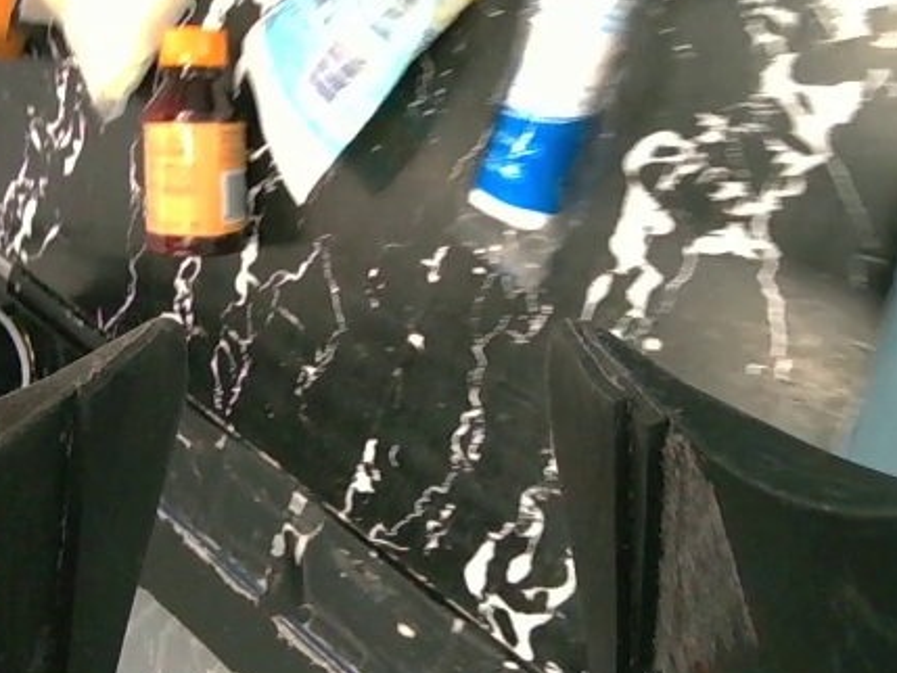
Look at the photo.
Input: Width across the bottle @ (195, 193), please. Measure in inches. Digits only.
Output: 1.7
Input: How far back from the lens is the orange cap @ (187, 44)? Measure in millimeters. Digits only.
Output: 352
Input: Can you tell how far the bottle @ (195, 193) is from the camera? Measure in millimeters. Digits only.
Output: 351
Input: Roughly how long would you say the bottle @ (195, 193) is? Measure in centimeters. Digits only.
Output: 9.8
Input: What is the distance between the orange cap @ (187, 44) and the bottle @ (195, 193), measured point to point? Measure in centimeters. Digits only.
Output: 6.4
